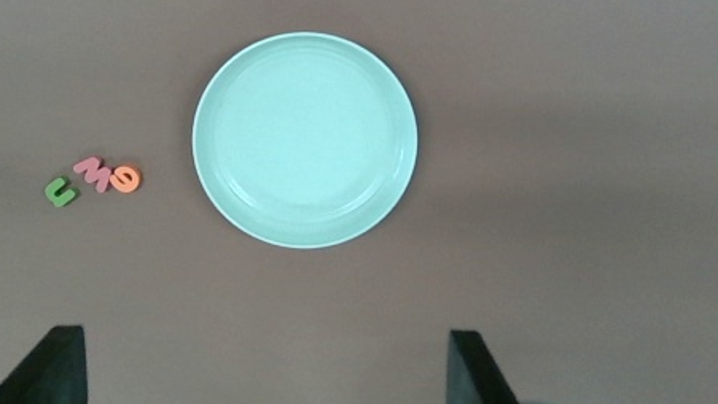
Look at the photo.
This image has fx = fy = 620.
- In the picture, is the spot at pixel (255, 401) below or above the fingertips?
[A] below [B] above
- [A] below
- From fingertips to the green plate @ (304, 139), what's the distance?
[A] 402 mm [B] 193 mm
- [A] 402 mm
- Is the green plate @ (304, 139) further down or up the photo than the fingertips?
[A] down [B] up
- [B] up
